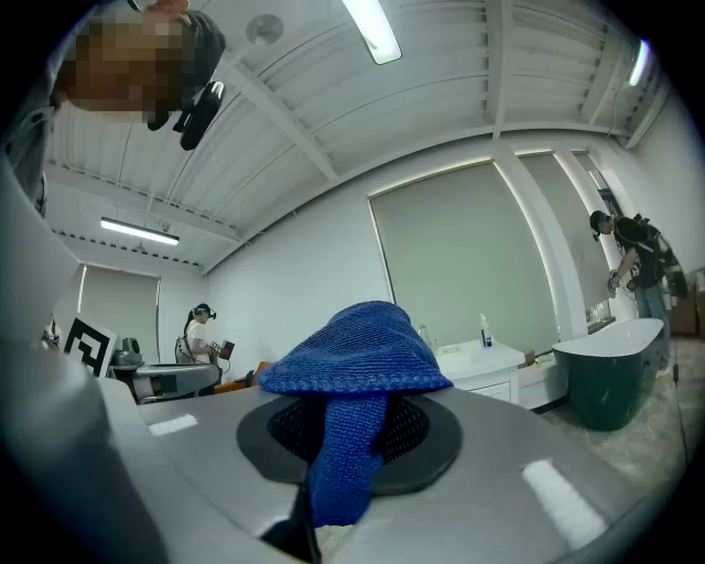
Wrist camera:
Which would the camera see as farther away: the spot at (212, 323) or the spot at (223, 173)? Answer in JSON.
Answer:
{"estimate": "spot at (212, 323)"}
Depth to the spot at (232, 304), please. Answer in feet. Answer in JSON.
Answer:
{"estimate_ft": 8.3}
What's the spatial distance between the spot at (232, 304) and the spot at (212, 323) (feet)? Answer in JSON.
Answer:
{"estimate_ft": 3.4}
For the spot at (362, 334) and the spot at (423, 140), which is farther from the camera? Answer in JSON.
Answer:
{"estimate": "spot at (423, 140)"}
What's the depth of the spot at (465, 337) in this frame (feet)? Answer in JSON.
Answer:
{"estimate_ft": 4.1}
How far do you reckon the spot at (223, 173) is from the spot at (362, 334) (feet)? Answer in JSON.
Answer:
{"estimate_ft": 7.8}
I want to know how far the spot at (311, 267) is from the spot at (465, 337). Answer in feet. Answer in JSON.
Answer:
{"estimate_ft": 5.7}
